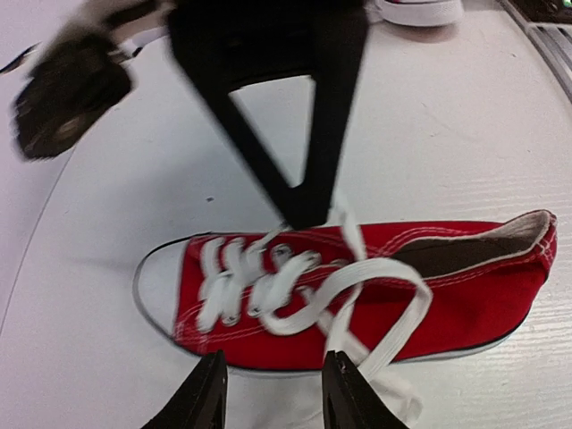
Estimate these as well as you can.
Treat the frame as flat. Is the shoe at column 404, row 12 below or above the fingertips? Above.
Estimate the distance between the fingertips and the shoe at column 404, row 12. 13.7 inches.
